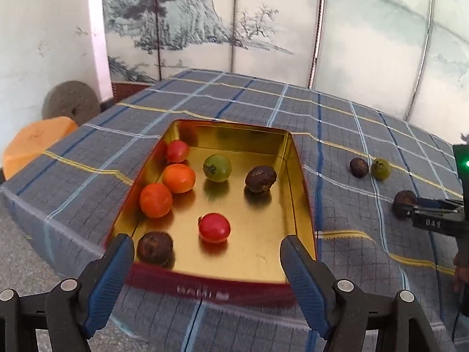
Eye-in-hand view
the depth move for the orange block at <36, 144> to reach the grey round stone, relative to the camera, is farther
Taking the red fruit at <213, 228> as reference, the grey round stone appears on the left side in the photo.
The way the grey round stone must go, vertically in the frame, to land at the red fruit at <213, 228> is down.
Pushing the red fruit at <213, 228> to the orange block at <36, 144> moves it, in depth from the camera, farther
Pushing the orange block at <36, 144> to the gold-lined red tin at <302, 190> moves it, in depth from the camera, closer
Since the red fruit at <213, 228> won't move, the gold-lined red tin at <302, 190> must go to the left in the image to meet it.
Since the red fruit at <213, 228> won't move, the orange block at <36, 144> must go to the right in the image to meet it.
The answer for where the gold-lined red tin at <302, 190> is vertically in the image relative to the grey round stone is down.
